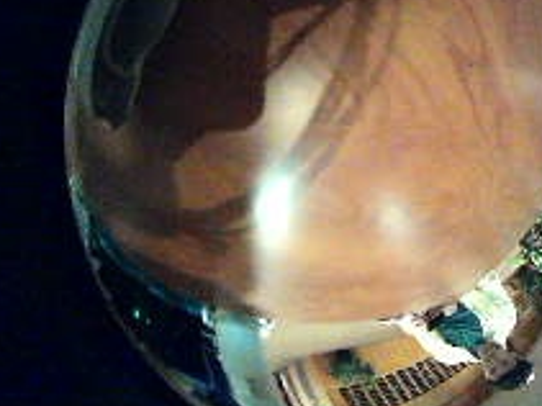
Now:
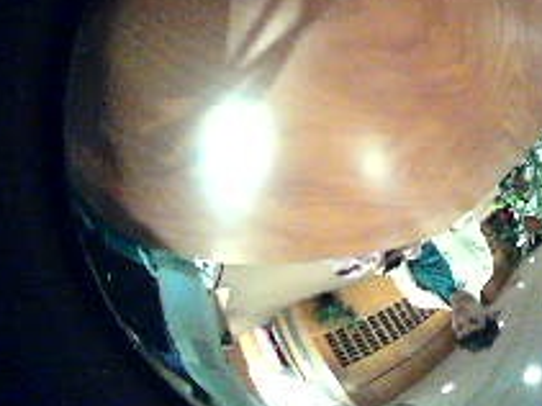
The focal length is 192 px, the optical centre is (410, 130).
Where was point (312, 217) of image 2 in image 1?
[379, 292]
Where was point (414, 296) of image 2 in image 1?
[440, 353]
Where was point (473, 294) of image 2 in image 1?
[500, 343]
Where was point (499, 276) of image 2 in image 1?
[533, 326]
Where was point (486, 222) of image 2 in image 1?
[516, 275]
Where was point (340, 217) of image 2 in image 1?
[394, 290]
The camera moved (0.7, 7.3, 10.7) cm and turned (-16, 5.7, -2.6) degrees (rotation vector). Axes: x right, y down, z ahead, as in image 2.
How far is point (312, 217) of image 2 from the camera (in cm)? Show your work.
Match in image 1: (379, 292)
Lens distortion: too large to triangulate
Depth ≈ 13.1 cm
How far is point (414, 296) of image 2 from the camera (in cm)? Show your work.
Match in image 1: (440, 353)
Lens distortion: too large to triangulate
Depth ≈ 74.5 cm
